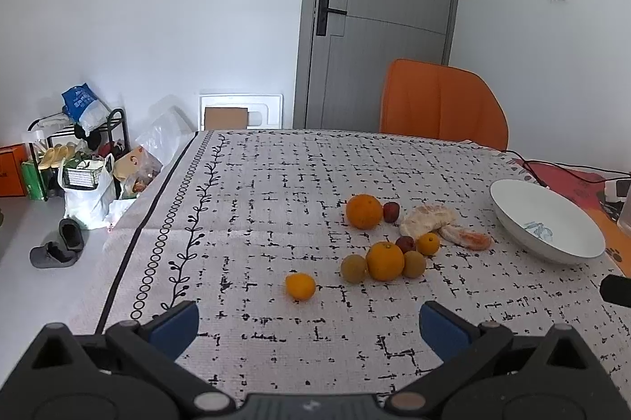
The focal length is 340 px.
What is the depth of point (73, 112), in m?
1.390
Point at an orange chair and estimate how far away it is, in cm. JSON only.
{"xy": [442, 108], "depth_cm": 95.2}
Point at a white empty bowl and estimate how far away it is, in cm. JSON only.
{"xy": [583, 239], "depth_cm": 38.5}
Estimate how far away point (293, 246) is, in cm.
35.5
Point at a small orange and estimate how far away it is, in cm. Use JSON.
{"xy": [300, 286], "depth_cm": 28.6}
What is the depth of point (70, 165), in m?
1.409
